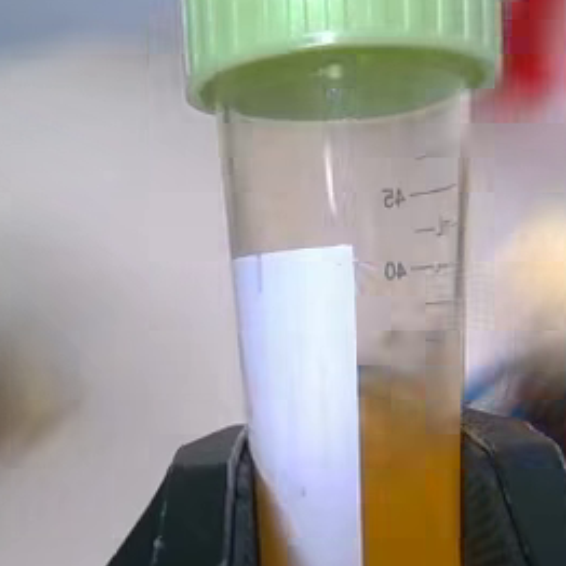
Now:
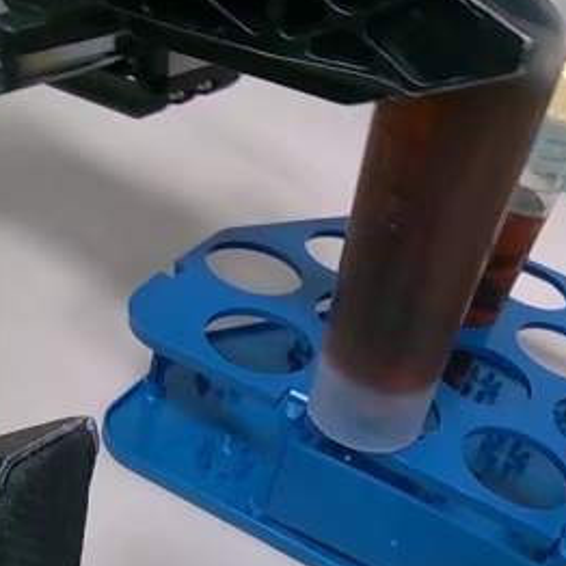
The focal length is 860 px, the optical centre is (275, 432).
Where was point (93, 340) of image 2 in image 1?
out of view
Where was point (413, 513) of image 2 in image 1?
out of view
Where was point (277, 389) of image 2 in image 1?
out of view
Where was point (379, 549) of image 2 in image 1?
out of view
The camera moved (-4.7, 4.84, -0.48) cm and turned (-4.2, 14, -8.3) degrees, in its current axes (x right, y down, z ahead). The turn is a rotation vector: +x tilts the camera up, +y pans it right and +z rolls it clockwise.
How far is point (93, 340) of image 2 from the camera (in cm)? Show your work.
Same point in image 1: out of view, so can't triangulate
Depth ≈ 26.8 cm
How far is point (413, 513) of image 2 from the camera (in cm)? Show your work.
Same point in image 1: out of view, so can't triangulate
Depth ≈ 19.8 cm
